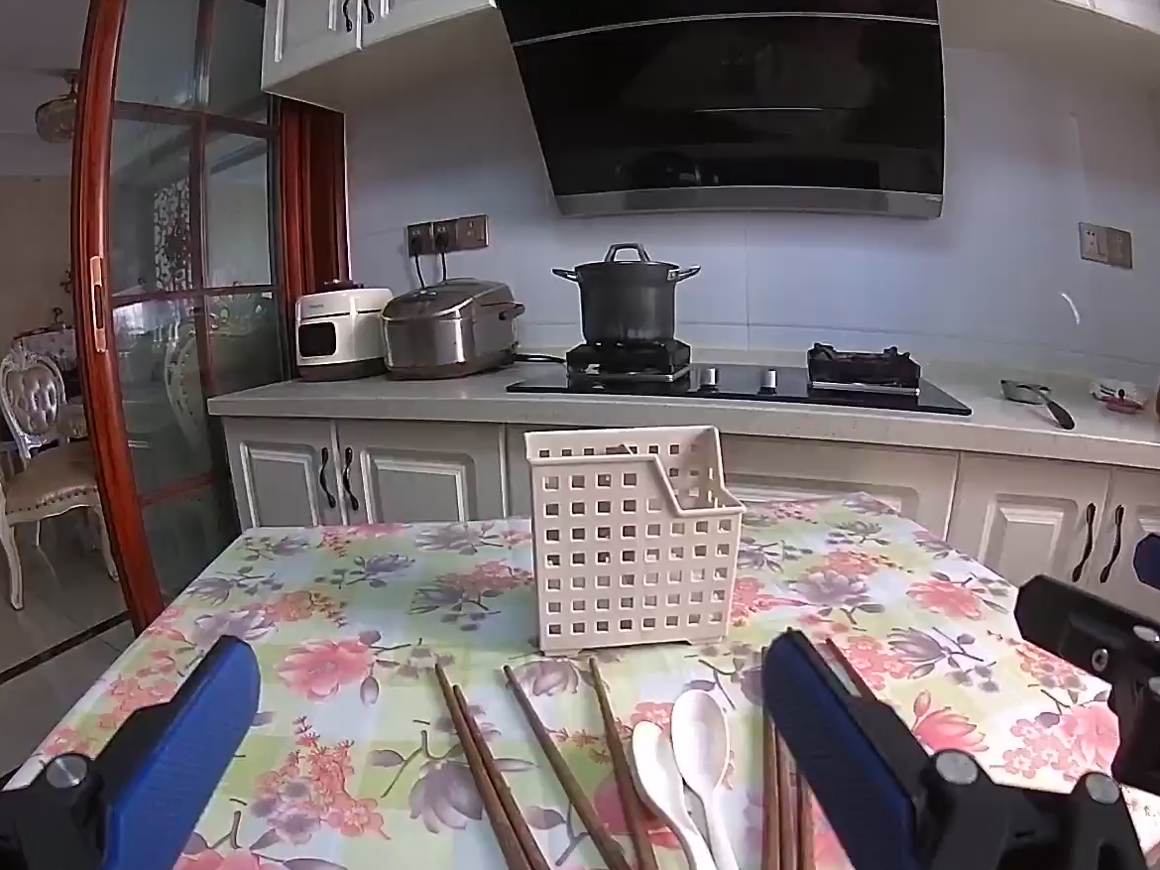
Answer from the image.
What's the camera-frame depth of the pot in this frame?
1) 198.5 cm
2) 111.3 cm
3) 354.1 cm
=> 2
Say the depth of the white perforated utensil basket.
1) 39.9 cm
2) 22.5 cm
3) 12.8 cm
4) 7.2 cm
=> 1
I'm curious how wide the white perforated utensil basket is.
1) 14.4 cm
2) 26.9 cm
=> 1
